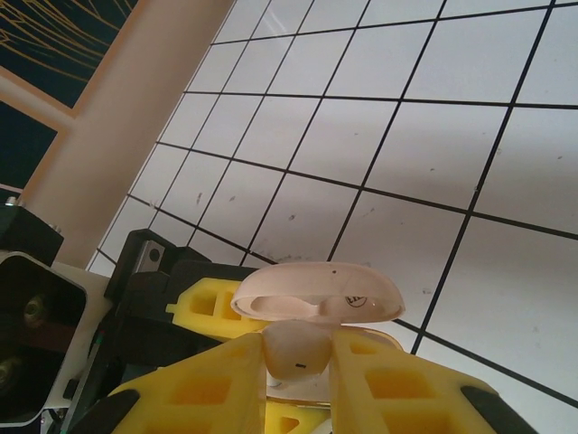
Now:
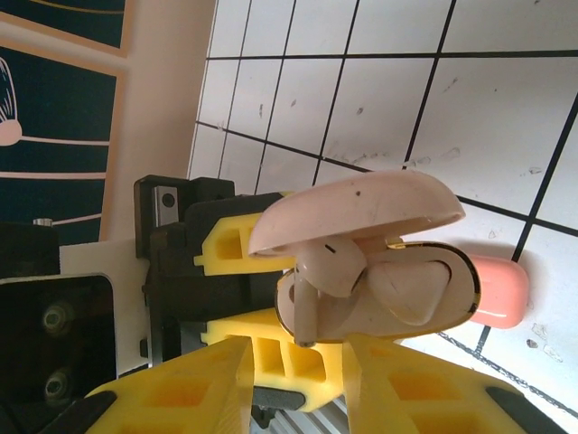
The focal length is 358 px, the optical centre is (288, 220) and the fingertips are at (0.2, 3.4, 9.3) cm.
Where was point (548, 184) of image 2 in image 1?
[435, 304]
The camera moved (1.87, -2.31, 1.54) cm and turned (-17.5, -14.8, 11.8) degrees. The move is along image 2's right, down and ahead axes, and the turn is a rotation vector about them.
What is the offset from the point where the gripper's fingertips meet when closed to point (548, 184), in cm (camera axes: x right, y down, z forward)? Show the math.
In image 1: (435, 304)
Lens distortion: small
Corrected for the turn = (435, 304) rotated by (17.5, 14.8, -11.8) degrees = (561, 151)
Shift in y = 151 - 184 = -33 px
Pixels from centre = 151 - 220 = -69 px
Depth = (focal length · move down - pixels from centre · move ahead) / shift = (358 · (-2.31) - (-69) · 1.54) / (-33) = (-826.98 - (-106.26)) / (-33) = -720.72 / (-33) = 21.8 cm
Right of the camera ≈ 16.0 cm
Down from the camera ≈ -2.2 cm
Offset = (right, down, depth) - fingertips = (16.0, -2.2, 21.8) - (0.2, 3.4, 9.3) = (15.8, -5.6, 12.5) cm
Between the fingers? no
